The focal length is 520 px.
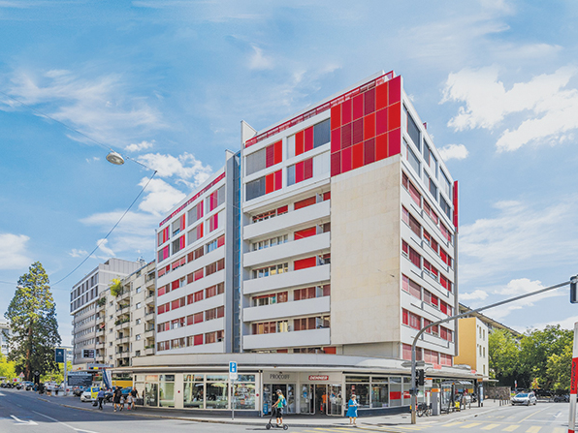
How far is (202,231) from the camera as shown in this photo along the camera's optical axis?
191 ft

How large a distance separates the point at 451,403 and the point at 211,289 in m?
25.4

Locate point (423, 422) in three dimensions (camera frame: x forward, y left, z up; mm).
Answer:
(29323, -7481, -11511)

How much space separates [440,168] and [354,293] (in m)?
22.5

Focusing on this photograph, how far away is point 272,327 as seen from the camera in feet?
150

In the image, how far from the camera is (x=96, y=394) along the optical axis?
48377 millimetres

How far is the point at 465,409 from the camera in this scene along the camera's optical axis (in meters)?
45.0

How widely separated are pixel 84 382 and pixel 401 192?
165ft

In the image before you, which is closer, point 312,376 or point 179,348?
point 312,376

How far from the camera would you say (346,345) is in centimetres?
4055

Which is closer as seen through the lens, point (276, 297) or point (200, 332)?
point (276, 297)

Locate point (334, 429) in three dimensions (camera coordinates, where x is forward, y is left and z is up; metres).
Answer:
(24.26, -2.08, -9.88)

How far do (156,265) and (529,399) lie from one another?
4967 centimetres

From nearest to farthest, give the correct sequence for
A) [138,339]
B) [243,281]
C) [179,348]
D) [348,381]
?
[348,381]
[243,281]
[179,348]
[138,339]

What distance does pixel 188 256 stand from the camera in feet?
203

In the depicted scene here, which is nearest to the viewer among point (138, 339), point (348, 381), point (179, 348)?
point (348, 381)

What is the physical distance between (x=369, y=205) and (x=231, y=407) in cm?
1800

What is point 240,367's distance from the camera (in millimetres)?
31627

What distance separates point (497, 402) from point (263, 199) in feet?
143

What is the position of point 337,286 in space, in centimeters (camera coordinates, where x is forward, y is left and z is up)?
(4107, -376, -547)

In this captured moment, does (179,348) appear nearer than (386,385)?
No

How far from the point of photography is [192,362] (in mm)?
33428

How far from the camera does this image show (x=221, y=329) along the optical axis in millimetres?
50830
